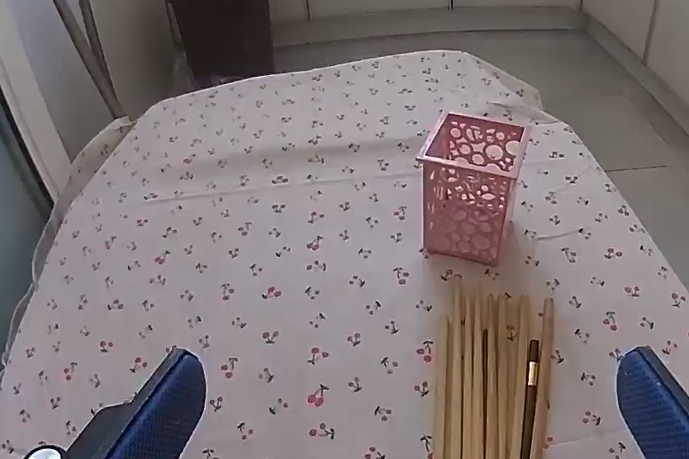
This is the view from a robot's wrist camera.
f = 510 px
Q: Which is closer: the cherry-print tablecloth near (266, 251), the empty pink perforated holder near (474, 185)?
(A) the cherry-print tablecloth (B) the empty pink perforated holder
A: B
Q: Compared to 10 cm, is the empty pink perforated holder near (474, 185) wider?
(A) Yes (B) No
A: B
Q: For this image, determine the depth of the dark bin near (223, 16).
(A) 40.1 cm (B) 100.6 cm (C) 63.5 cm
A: B
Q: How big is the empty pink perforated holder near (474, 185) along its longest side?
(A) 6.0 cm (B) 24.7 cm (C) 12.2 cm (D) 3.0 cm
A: C
